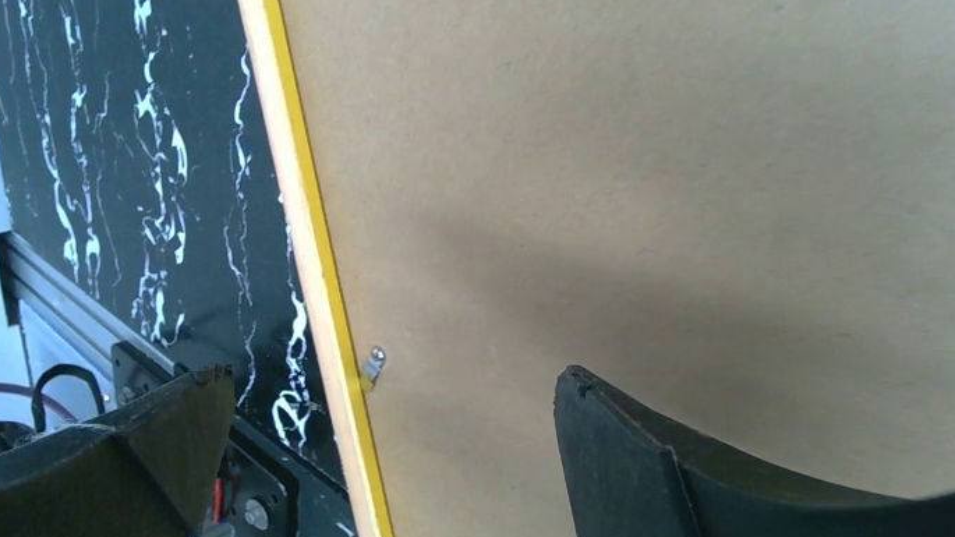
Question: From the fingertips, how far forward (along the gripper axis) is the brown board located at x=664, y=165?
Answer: 4.5 cm

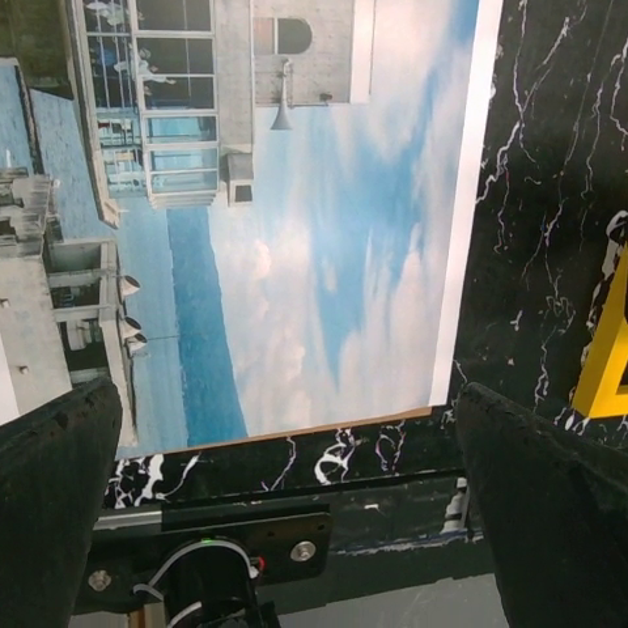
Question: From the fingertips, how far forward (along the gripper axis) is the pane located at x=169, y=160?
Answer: 16.9 cm

